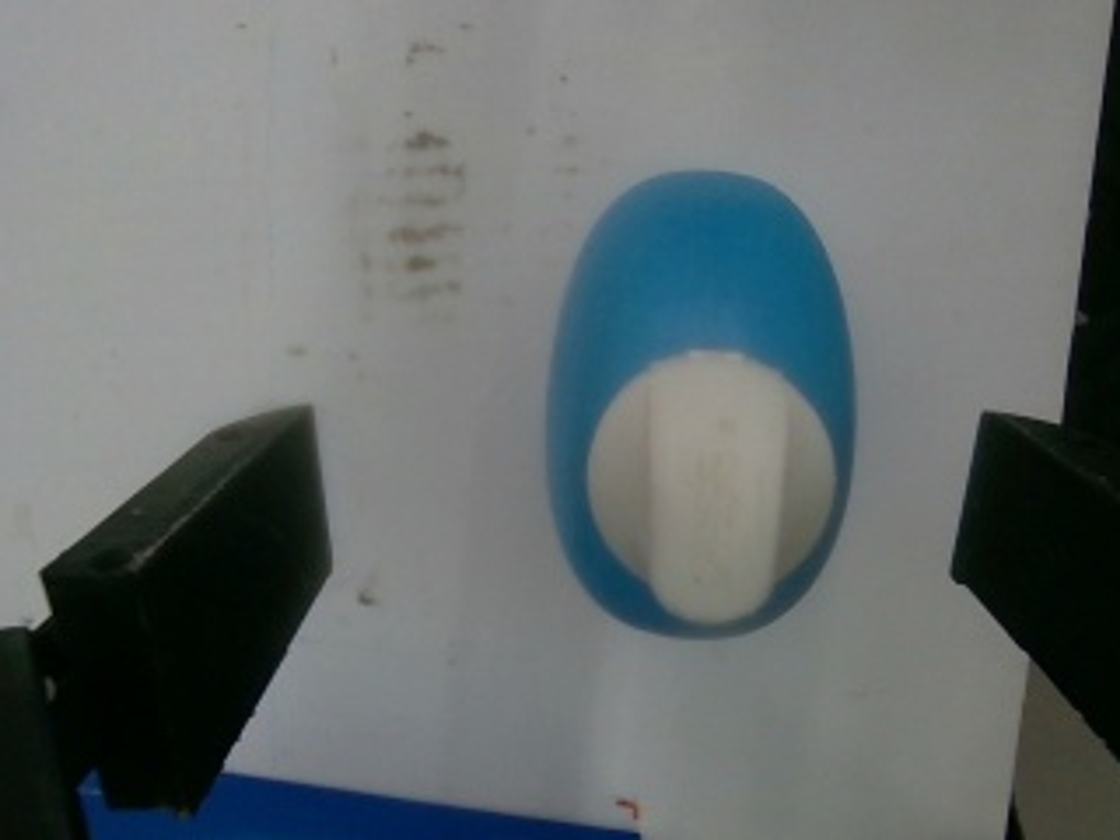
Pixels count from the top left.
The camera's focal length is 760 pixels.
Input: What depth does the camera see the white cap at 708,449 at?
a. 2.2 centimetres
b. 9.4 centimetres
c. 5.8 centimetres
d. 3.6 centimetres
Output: b
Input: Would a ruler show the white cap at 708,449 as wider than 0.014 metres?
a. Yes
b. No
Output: a
